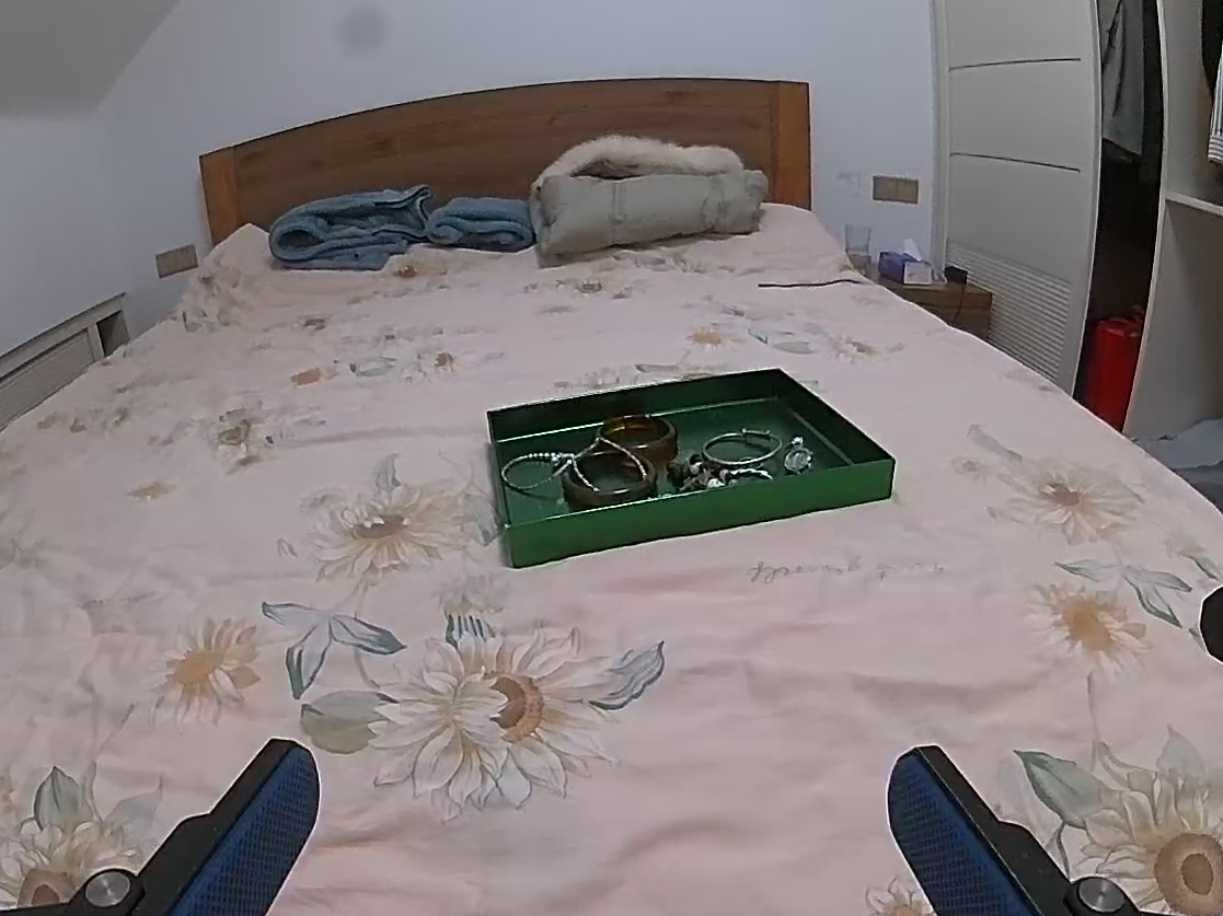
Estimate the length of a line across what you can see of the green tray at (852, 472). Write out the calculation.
True span ≈ 31.0 cm
Edge pixels: (497, 491), (852, 424)
Span in pixels = √((852 − 497)² + (491 − 424)²) = 361 px
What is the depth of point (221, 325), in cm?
131.1
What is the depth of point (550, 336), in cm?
93.9
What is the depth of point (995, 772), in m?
0.275
